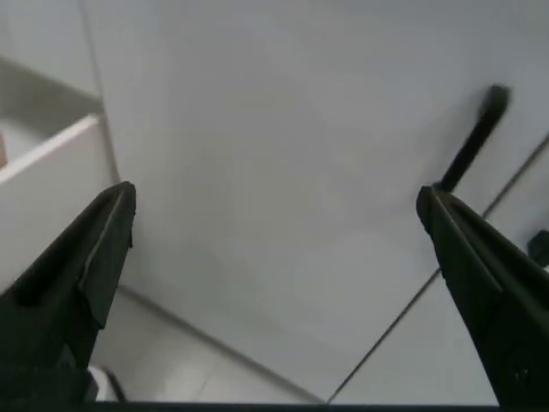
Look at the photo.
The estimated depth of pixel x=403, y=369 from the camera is 50 cm.
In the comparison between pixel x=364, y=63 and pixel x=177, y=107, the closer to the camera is pixel x=364, y=63.
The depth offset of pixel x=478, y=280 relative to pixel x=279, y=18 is -18 cm.
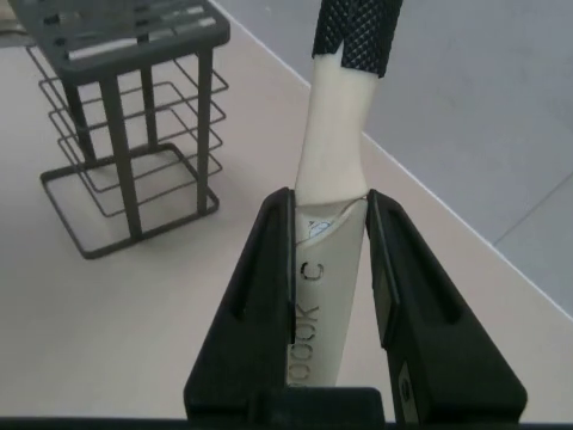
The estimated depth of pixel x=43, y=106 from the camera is 53 cm.
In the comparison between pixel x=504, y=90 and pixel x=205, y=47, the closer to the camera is pixel x=205, y=47.
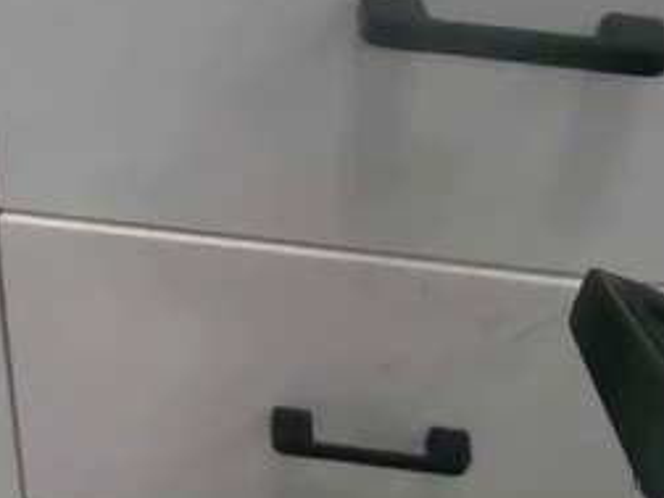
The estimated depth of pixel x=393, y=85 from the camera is 33 cm.
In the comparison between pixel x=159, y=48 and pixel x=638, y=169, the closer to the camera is pixel x=159, y=48.
